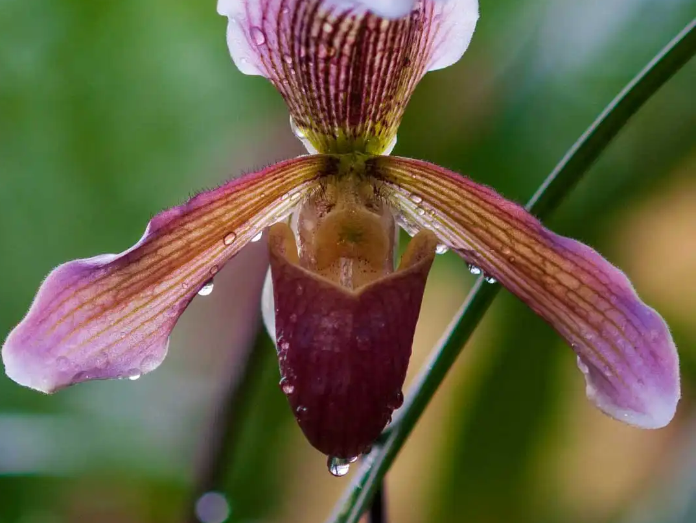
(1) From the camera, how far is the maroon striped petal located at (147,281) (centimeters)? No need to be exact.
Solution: 15 cm.
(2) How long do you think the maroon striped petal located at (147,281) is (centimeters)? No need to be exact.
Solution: 5 cm.
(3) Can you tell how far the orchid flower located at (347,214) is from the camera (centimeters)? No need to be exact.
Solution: 15 cm.
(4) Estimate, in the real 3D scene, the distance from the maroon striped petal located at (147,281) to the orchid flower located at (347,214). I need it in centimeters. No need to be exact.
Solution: 3 cm.
